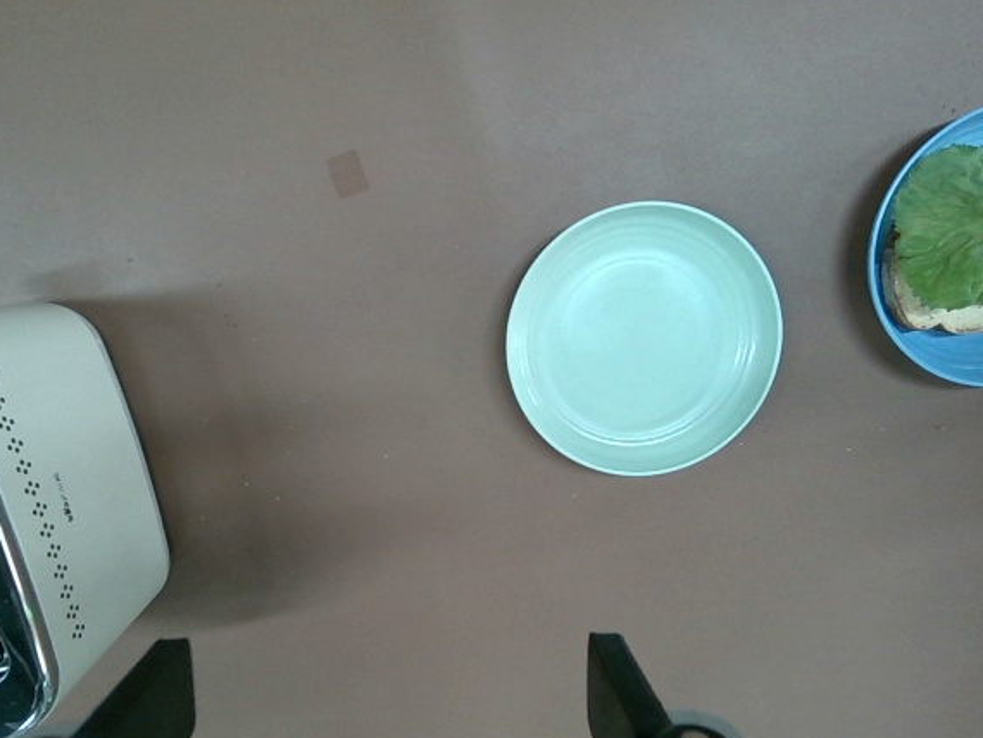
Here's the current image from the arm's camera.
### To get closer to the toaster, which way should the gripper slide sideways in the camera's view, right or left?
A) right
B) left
B

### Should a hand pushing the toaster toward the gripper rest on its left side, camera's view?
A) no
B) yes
B

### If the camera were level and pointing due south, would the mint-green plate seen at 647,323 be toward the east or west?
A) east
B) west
B

